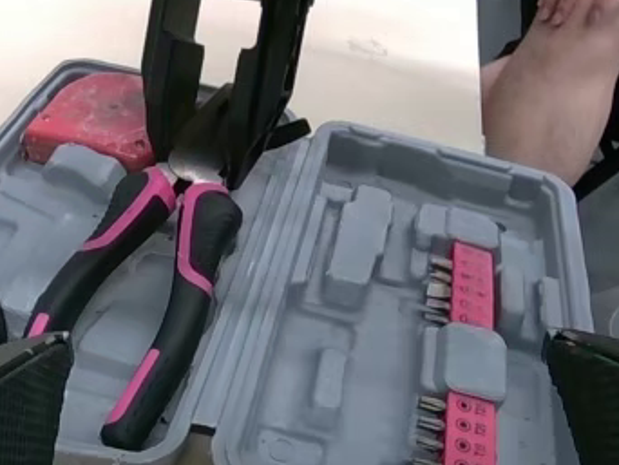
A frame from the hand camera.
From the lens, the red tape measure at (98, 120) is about 306 mm away.
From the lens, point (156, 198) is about 258 mm away.
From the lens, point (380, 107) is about 399 mm away.
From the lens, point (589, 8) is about 920 mm away.
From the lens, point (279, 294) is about 250 mm away.
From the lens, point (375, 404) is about 231 mm away.
